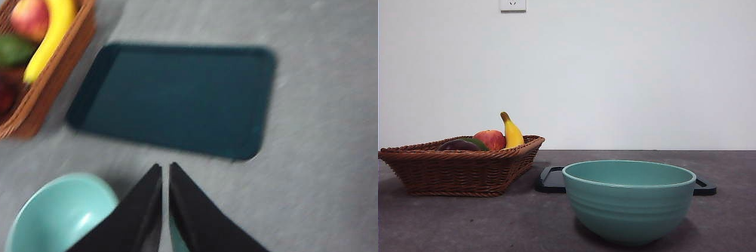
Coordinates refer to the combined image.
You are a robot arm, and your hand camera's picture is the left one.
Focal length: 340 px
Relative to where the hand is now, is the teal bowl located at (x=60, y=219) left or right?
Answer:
left
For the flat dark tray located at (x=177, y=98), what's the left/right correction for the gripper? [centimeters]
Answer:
right by 1.7
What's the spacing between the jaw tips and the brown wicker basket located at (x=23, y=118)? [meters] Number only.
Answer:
0.355
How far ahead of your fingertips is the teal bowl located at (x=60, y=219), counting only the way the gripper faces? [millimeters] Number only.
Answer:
200
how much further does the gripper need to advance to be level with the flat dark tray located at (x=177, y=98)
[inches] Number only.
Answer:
12.0
